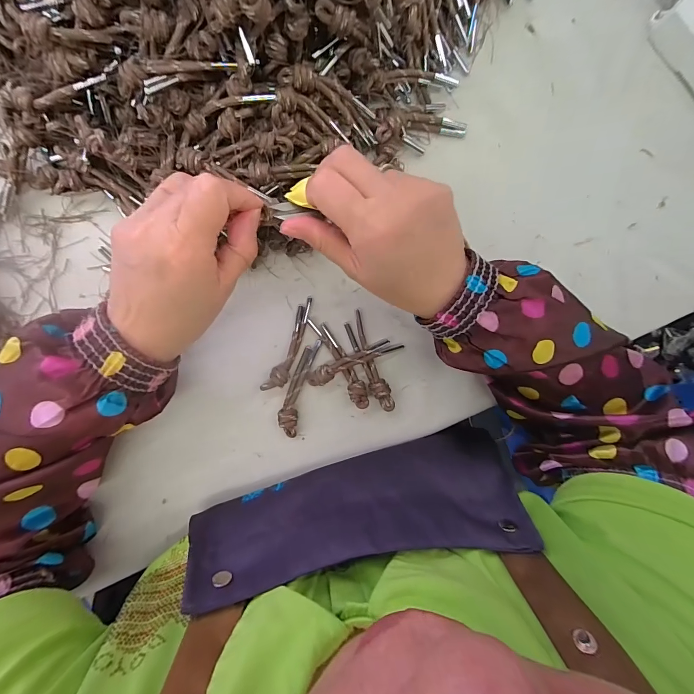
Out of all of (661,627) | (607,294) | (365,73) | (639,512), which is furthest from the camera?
(607,294)

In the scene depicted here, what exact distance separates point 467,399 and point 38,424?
0.304 m

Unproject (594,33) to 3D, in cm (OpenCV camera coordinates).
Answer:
(23.8, -30.2, 34.0)

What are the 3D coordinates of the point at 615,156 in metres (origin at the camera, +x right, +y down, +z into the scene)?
(0.262, -0.185, 0.344)

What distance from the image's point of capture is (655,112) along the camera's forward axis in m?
0.343

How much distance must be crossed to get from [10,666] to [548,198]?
50.5cm

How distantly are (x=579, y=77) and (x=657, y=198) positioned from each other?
0.457ft

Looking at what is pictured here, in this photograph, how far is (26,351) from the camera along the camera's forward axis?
0.673ft

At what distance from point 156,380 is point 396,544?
18.8 centimetres

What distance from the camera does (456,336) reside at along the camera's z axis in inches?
9.67

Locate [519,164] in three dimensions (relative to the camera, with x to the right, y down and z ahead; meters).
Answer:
(0.162, -0.171, 0.330)

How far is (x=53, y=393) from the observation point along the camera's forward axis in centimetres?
20.2

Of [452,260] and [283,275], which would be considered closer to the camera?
[452,260]

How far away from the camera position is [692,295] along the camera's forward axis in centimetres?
33.8

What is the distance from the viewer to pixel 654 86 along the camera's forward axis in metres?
0.342

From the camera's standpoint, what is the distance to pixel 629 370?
27.0cm

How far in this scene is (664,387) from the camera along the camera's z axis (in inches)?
10.21

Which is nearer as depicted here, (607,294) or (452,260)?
(452,260)

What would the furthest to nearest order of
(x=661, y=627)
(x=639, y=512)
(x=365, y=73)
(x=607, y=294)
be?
1. (x=607, y=294)
2. (x=365, y=73)
3. (x=639, y=512)
4. (x=661, y=627)

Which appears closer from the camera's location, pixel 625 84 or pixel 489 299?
pixel 489 299

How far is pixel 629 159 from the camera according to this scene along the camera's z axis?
0.344 m

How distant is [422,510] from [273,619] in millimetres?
118

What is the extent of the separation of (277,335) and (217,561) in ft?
0.567
